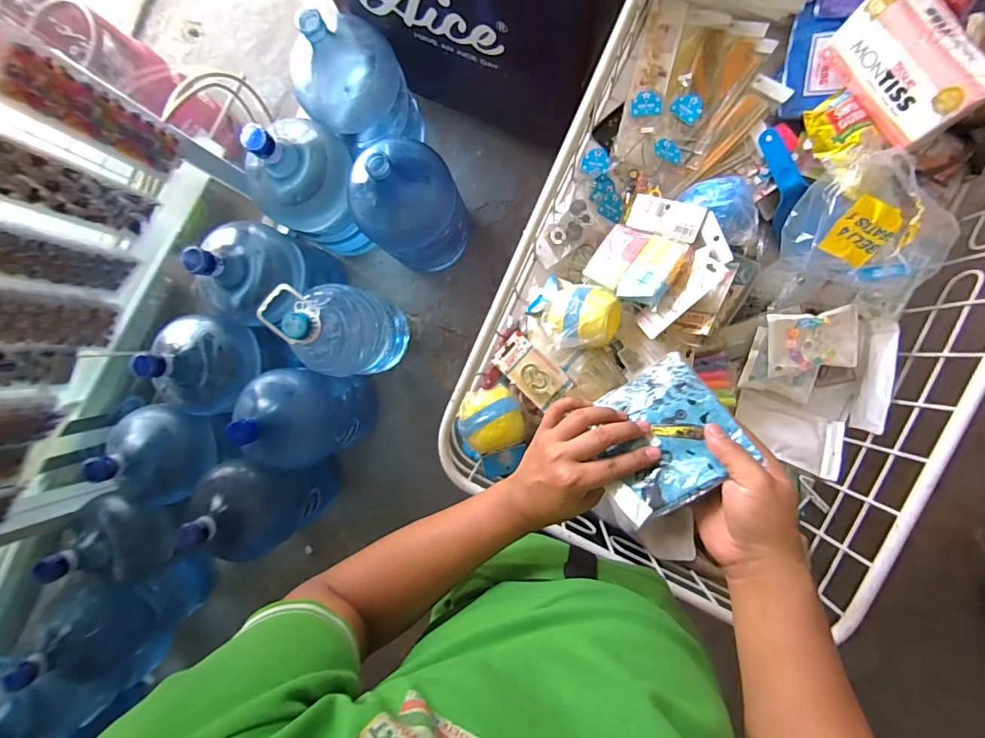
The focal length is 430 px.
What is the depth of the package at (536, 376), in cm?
73.0
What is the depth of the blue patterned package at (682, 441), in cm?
40.7
